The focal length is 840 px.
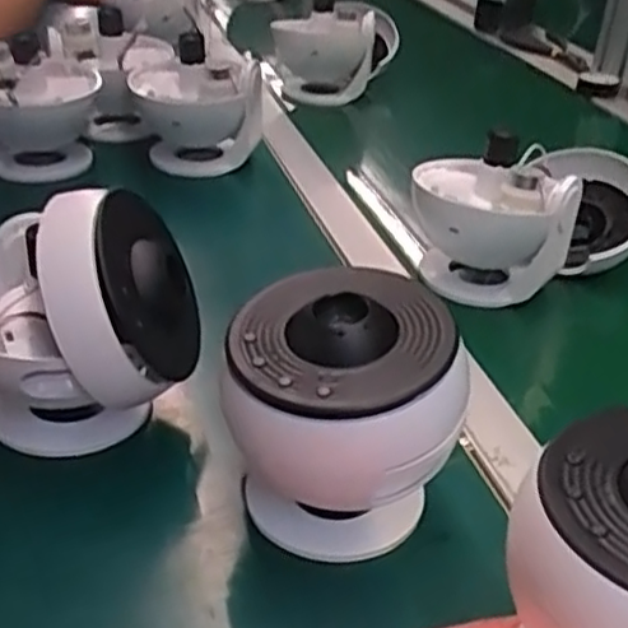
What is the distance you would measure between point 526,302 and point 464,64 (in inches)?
26.25

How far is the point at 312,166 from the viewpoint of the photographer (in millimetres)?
1046

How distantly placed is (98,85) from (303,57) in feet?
0.85

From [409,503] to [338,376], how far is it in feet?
0.33

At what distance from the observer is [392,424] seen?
0.35m

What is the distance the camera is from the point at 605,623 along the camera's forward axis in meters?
0.26

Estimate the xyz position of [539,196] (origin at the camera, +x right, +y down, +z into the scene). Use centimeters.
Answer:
(15.3, -7.8, 57.0)

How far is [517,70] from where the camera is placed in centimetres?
119.0

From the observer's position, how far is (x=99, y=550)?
1.321ft

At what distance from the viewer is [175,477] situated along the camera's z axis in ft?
1.51

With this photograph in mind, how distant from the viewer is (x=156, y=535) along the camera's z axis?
0.42m

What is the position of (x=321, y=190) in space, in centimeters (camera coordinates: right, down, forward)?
(1.0, -15.5, 107.3)

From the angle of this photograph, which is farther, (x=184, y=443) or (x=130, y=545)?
(x=184, y=443)

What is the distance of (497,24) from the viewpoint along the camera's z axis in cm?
121.8

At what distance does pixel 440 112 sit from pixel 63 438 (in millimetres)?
815

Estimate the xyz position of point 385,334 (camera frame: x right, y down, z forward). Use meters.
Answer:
(0.031, 0.009, 0.367)

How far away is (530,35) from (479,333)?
74.7 cm

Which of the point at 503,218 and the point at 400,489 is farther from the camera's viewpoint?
the point at 503,218

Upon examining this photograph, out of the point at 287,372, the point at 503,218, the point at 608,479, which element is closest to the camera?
the point at 608,479

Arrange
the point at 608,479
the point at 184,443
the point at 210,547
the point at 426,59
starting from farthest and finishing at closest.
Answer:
1. the point at 426,59
2. the point at 184,443
3. the point at 210,547
4. the point at 608,479

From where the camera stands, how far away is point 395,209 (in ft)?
2.40

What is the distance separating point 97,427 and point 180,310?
0.09 meters

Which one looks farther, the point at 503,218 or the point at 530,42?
the point at 530,42
